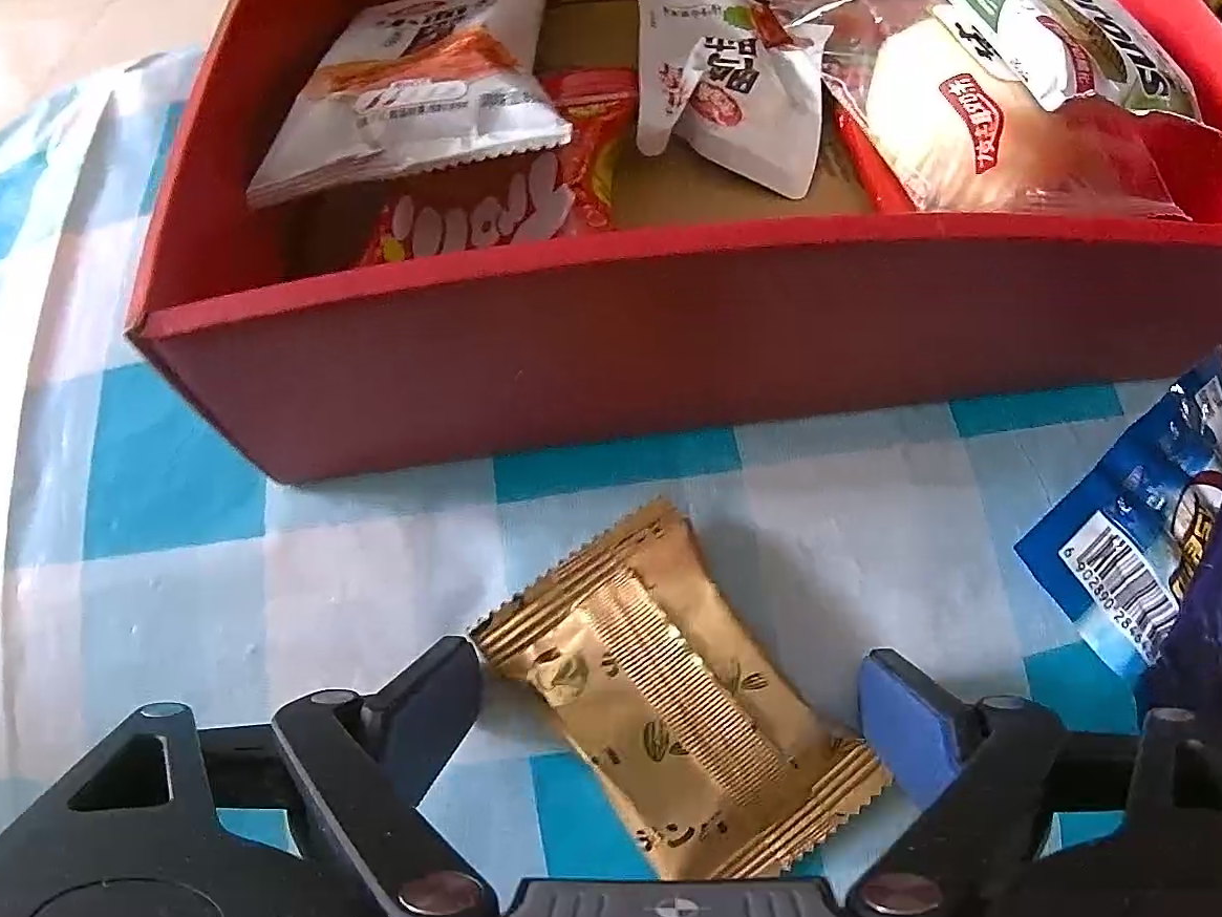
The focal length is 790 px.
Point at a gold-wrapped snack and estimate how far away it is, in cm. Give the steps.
Position in the image: (721, 770)
Opposite edges: (598, 774), (758, 647)
Apparent span = sqrt((758 - 598)^2 + (774 - 647)^2) = 204 px
Physical span: about 3.9 cm
Depth = focal length * physical span / apparent span = 790 * 3.9 / 204 = 15.1 cm
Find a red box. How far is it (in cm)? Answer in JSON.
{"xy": [651, 329], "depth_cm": 13.5}
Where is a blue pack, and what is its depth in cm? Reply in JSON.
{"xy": [1117, 552], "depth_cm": 16.0}
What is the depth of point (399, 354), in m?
0.13
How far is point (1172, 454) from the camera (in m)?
0.17
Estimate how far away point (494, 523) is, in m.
0.17
